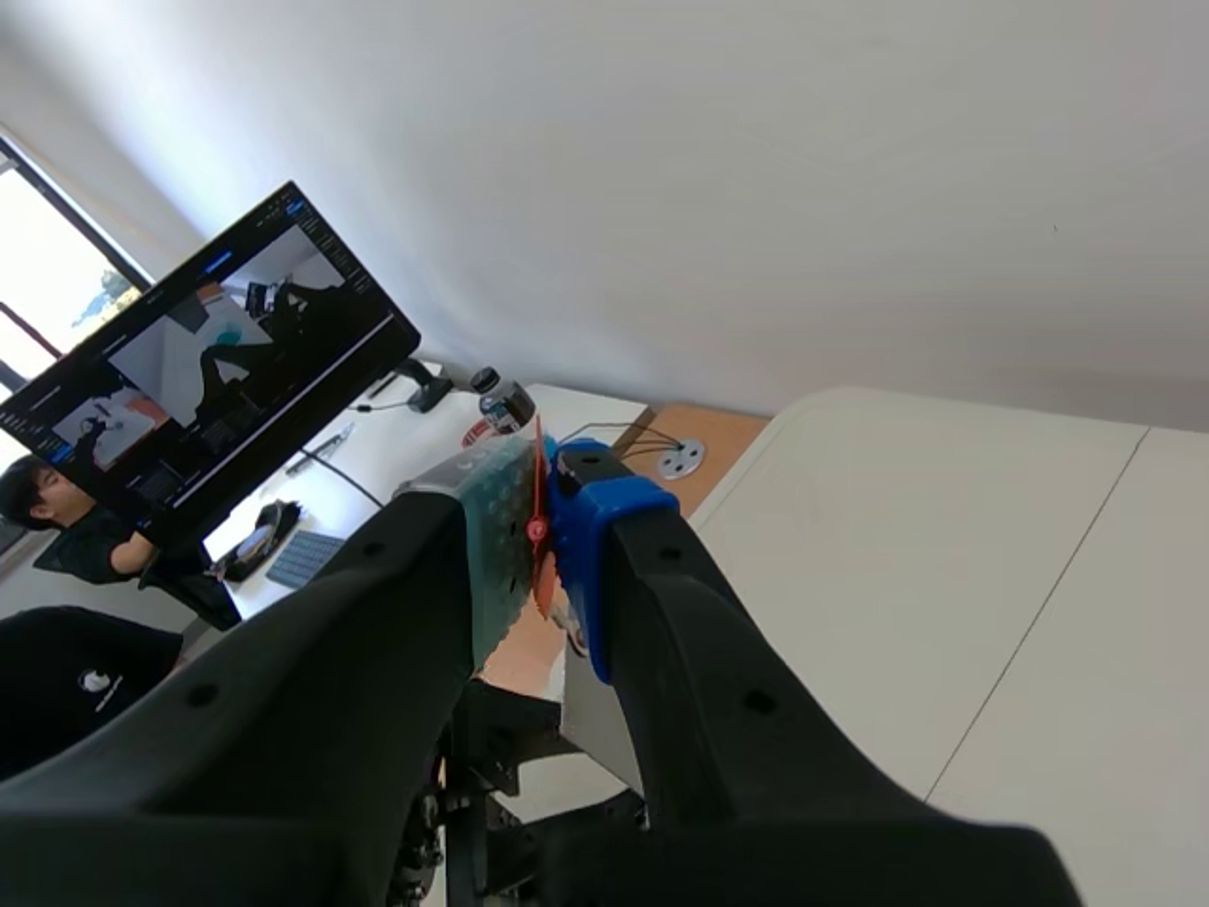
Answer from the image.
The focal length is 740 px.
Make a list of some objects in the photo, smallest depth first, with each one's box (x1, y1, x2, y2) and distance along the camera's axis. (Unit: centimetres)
white cabinet: [565, 389, 1145, 796]; 48.4 cm
plastic bottle: [470, 367, 536, 435]; 103.7 cm
black computer monitor: [0, 183, 419, 546]; 126.5 cm
computer keyboard: [266, 531, 344, 590]; 142.6 cm
window: [0, 138, 149, 469]; 284.6 cm

